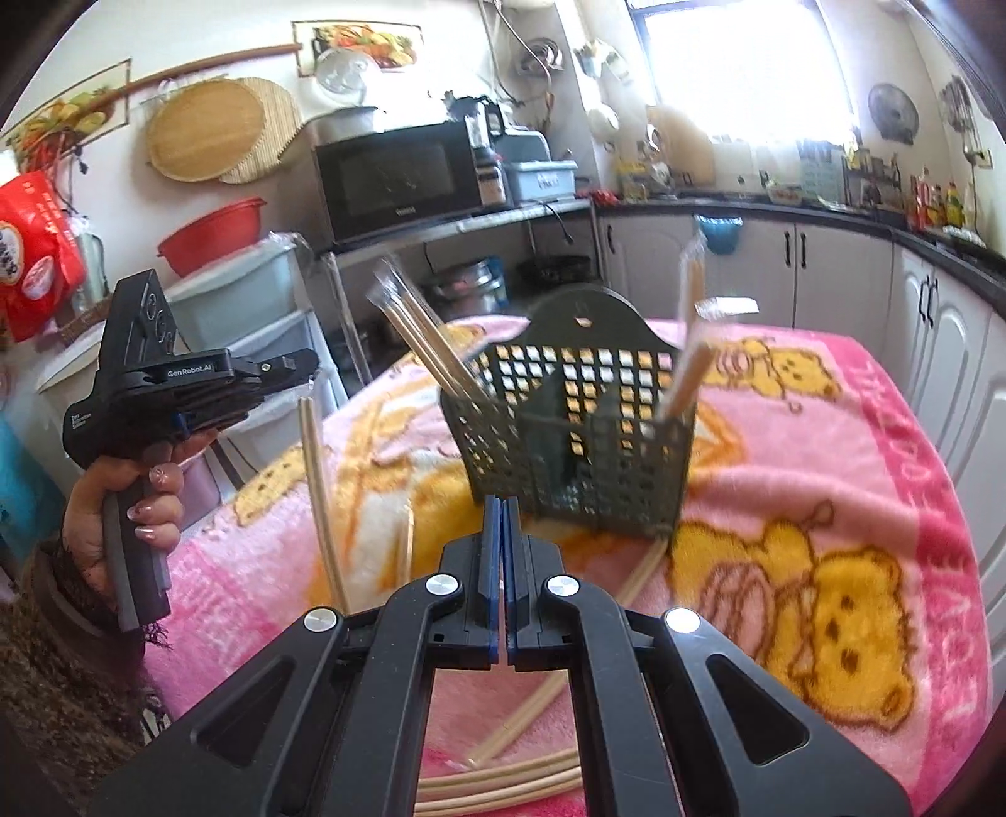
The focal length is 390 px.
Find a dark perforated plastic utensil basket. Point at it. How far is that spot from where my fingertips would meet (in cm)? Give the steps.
Where the fingertips would meet: pixel (502, 519), depth: about 12.9 cm
Dark perforated plastic utensil basket: pixel (560, 406), depth: about 29.6 cm
Forward = object depth - fingertip depth = 29.6 - 12.9 = 16.7 cm
Right of the fingertips: about 4.6 cm
Down from the fingertips: about -4.1 cm
Total distance = sqrt(forward^2 + right^2 + down^2) = sqrt(16.7^2 + 4.6^2 + (-4.1)^2) = 17.8 cm
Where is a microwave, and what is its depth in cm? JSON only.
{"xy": [368, 185], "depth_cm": 74.9}
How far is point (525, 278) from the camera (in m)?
1.497
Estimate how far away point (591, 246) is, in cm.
152.3
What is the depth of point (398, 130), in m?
0.716
